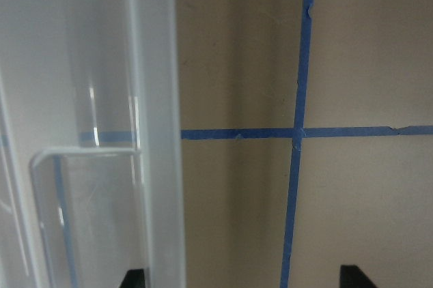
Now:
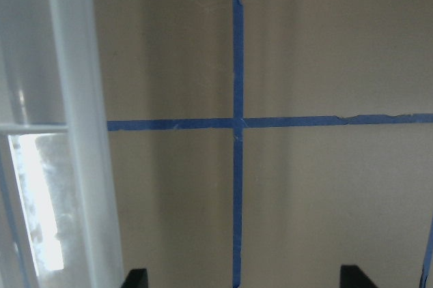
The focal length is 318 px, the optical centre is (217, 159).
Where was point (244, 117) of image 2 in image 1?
[303, 127]
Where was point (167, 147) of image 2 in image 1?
[228, 156]
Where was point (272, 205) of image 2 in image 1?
[323, 213]
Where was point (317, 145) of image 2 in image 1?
[370, 155]
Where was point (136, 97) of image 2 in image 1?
[202, 107]
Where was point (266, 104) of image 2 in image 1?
[326, 114]
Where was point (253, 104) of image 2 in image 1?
[314, 114]
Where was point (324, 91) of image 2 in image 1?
[380, 103]
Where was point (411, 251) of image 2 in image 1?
out of view
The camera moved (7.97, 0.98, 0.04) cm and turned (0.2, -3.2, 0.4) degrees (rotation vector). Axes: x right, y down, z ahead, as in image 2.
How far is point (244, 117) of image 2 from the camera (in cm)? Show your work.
Match in image 1: (303, 127)
Lens distortion: small
Without the rotation = (303, 127) rotated by (-0.2, 3.2, -0.4) degrees = (322, 127)
Disparity in x = 322 − 244 = 78 px
Pixels from centre = 322 − 217 = 105 px
Depth = (focal length × move right − pixels from centre × move ahead) ÷ disparity = (318 × 7.97 − 105 × 0.04) ÷ 78 = (2534.46 − 4.2) ÷ 78 = 2530.26 ÷ 78 = 32.4 cm
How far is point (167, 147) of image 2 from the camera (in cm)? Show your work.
Match in image 1: (228, 156)
Lens distortion: small
Without the rotation = (228, 156) rotated by (-0.2, 3.2, -0.4) degrees = (246, 157)
Disparity in x = 246 − 167 = 79 px
Pixels from centre = 246 − 217 = 29 px
Depth = (focal length × move right − pixels from centre × move ahead) ÷ disparity = (318 × 7.97 − 29 × 0.04) ÷ 79 = (2534.46 − 1.16) ÷ 79 = 2533.3 ÷ 79 = 32.1 cm
